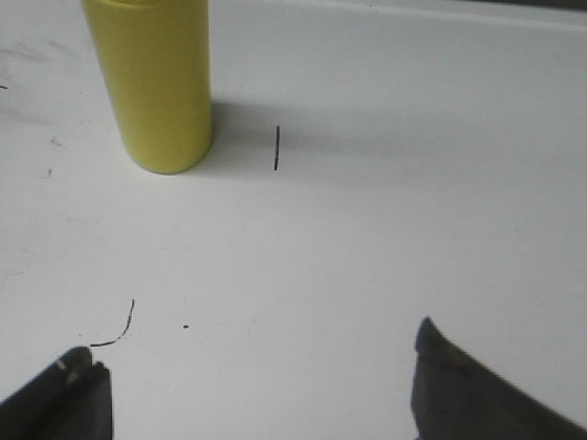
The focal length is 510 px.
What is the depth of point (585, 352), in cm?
31.8
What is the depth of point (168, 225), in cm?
34.1
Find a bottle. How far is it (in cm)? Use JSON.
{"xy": [152, 44], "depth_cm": 24.7}
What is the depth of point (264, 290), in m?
0.325
